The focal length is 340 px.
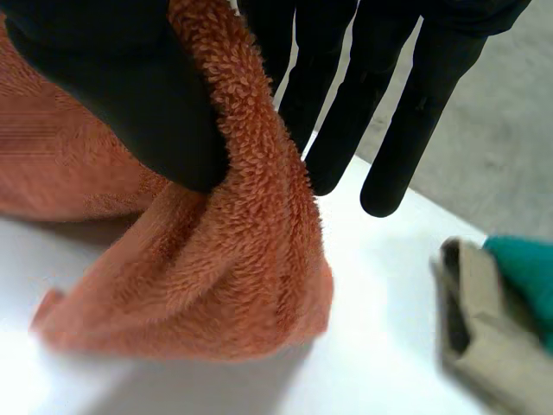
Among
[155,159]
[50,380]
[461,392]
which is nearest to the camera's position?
[155,159]

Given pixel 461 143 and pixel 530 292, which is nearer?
pixel 530 292

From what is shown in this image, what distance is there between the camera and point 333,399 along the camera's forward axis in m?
0.206

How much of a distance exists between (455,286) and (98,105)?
36.5 cm

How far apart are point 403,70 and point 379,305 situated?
454 millimetres

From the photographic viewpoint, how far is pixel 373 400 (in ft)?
0.712

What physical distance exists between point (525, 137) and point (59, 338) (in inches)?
25.85

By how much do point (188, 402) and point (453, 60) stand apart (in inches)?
7.56

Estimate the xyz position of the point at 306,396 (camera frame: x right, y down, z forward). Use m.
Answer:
(0.019, 0.113, 0.200)

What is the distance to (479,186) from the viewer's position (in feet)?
1.951

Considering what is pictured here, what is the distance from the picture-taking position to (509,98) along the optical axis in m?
0.533

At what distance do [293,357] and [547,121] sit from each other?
0.561 metres

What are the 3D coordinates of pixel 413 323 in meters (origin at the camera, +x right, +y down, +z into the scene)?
(0.120, 0.102, 0.291)

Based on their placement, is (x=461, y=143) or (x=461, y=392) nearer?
(x=461, y=392)

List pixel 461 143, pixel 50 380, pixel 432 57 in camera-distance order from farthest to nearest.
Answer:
pixel 461 143
pixel 50 380
pixel 432 57

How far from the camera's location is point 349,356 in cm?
23.4

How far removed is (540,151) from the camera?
21.22 inches

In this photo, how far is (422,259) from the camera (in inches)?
15.71

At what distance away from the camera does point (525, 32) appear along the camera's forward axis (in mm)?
496

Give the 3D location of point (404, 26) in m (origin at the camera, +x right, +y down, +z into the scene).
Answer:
(0.047, -0.064, 0.121)

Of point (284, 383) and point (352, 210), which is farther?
point (352, 210)

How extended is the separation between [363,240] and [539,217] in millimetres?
398

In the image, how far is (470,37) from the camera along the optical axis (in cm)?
10.7
